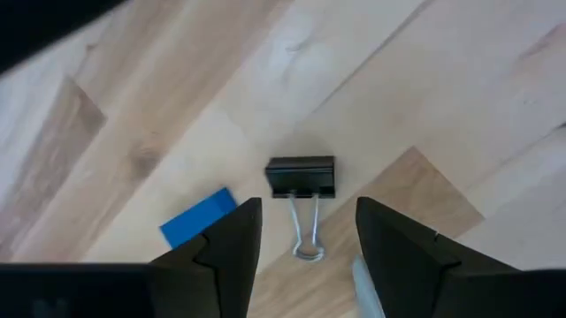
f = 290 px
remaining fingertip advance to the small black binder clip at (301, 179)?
Looks like 3.2 centimetres.
